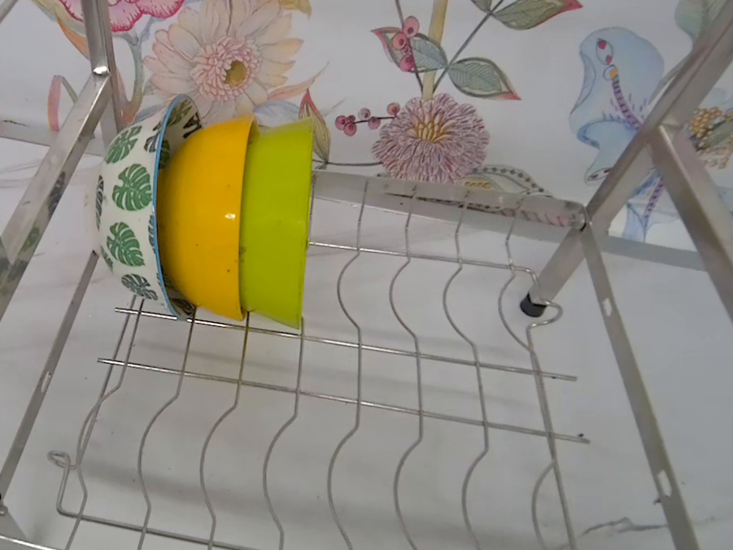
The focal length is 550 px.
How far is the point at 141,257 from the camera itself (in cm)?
25.6

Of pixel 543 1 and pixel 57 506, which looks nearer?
pixel 57 506

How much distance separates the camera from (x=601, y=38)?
1.549ft

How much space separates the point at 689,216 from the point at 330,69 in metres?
0.28

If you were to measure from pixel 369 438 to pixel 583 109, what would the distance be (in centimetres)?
30.5

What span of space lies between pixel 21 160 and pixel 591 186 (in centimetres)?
50.8

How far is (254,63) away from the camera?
0.48 m

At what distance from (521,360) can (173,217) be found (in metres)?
0.27

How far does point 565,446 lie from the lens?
395 mm

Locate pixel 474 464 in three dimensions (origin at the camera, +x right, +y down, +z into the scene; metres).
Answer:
(0.060, 0.110, 0.367)

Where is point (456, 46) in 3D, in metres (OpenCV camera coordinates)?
(0.059, -0.163, 0.474)

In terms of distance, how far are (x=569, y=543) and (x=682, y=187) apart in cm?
18.6

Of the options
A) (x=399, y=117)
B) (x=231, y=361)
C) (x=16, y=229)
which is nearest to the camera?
(x=16, y=229)

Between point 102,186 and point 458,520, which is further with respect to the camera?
point 458,520

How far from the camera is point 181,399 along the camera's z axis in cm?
34.3

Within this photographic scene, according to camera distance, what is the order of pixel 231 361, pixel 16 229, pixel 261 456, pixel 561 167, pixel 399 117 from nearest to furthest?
1. pixel 16 229
2. pixel 261 456
3. pixel 231 361
4. pixel 399 117
5. pixel 561 167

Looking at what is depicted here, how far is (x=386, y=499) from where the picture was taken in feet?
1.11

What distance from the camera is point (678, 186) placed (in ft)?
1.06

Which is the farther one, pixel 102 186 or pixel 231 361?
pixel 231 361

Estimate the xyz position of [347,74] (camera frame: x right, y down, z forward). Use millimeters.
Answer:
(-22, -156, 485)

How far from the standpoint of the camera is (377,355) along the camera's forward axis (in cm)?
40.5

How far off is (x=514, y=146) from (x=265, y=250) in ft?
1.04

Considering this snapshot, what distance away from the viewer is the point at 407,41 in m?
0.47
